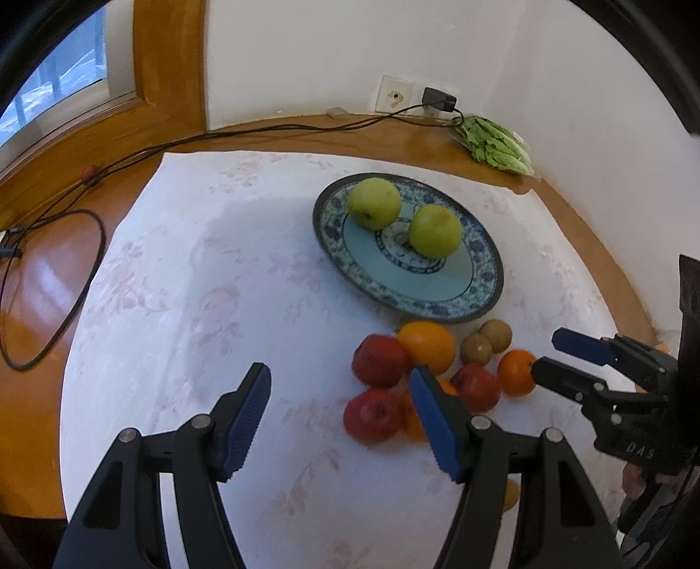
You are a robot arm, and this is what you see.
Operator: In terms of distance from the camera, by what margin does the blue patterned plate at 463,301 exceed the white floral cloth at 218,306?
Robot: 3.1 centimetres
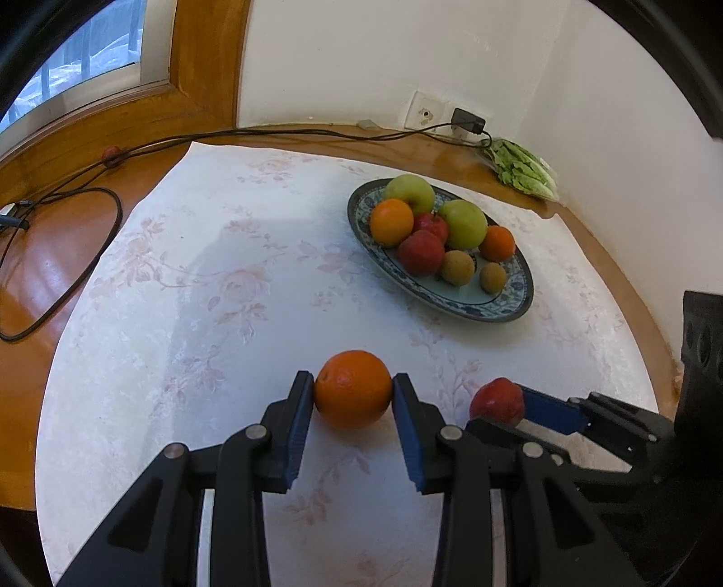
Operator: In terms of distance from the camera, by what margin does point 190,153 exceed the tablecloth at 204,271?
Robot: 9.9 centimetres
